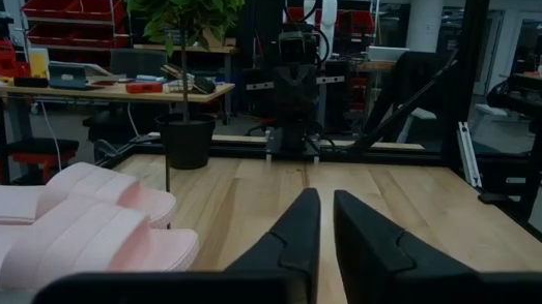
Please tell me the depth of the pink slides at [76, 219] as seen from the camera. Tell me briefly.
It's roughly 0.30 m from the lens.

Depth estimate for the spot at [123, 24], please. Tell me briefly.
Approximately 3.74 m.

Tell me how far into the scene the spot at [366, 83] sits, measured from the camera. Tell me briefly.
The depth is 2.74 m.

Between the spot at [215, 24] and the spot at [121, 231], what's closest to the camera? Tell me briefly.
The spot at [121, 231] is nearer the lens.

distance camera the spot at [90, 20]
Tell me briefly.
Roughly 3.69 m from the viewpoint.

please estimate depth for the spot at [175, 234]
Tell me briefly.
Approximately 0.35 m.

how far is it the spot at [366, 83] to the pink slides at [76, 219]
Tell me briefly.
Just about 2.70 m.

